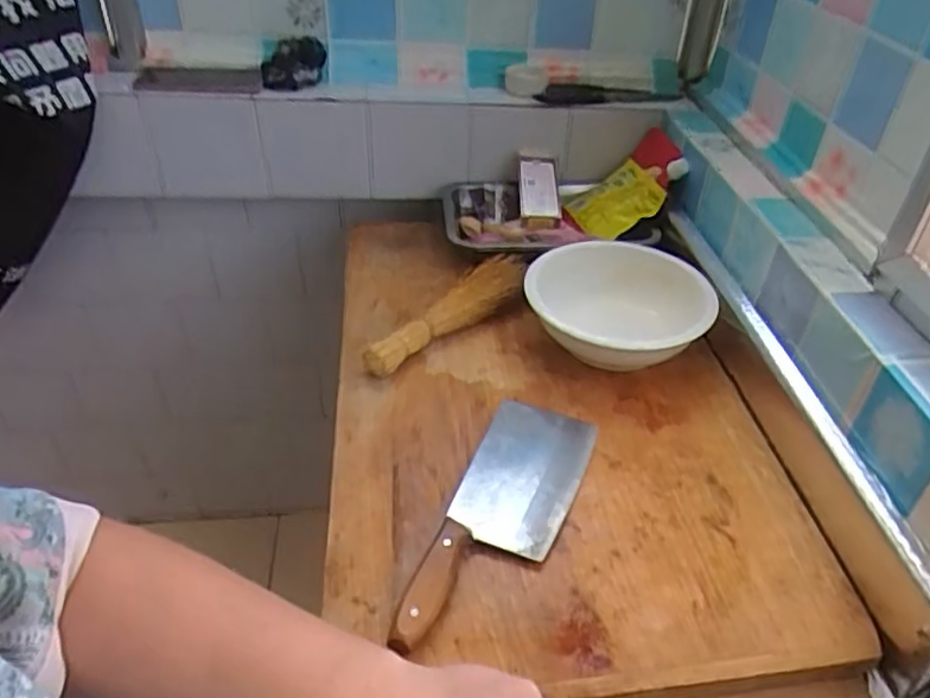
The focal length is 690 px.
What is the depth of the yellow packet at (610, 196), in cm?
103.0
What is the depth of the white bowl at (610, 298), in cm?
83.0
